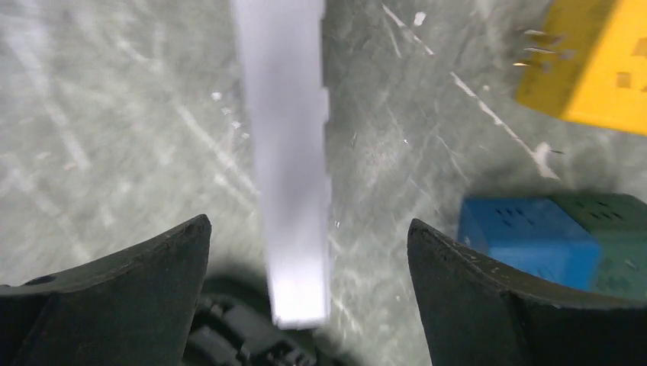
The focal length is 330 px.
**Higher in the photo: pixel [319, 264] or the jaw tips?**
the jaw tips

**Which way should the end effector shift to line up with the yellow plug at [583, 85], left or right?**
right

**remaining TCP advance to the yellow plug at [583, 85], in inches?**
2.0in

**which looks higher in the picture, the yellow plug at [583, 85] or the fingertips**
the yellow plug at [583, 85]

